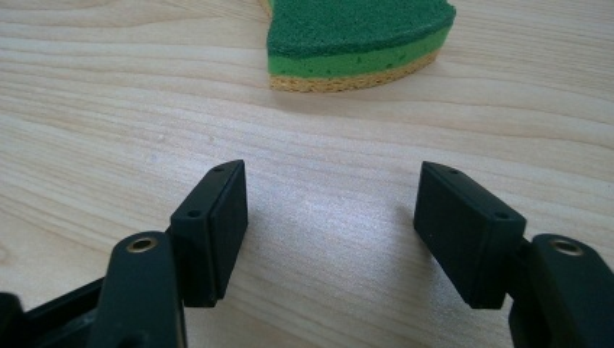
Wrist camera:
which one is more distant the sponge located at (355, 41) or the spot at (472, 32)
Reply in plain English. The spot at (472, 32) is further away.
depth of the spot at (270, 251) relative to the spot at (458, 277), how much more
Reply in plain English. Roughly 0.03 m.
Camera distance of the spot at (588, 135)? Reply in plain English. Looks like 0.13 m.
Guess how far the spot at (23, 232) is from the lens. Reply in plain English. Approximately 0.11 m.
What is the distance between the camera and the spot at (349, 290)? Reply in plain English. Approximately 0.10 m.
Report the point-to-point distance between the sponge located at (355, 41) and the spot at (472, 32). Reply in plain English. About 0.08 m.
